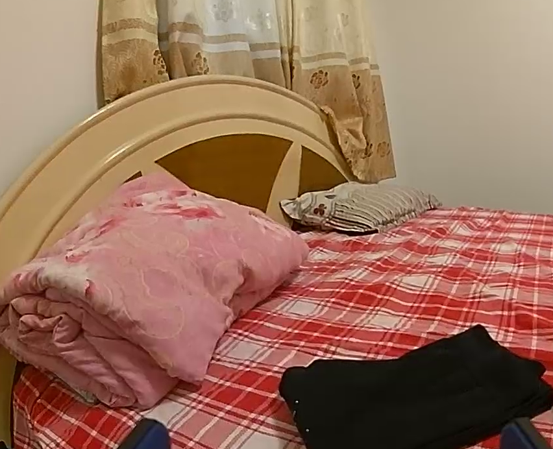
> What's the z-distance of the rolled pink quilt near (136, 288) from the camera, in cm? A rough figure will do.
The rolled pink quilt near (136, 288) sits about 49 cm away.
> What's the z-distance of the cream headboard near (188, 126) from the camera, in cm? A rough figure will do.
The cream headboard near (188, 126) sits about 104 cm away.
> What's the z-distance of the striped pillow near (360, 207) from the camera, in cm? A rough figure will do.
The striped pillow near (360, 207) sits about 125 cm away.
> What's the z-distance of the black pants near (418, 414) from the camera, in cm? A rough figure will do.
The black pants near (418, 414) sits about 33 cm away.
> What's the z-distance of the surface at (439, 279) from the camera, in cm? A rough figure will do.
The surface at (439, 279) sits about 72 cm away.
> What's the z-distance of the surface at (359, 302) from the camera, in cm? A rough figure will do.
The surface at (359, 302) sits about 69 cm away.
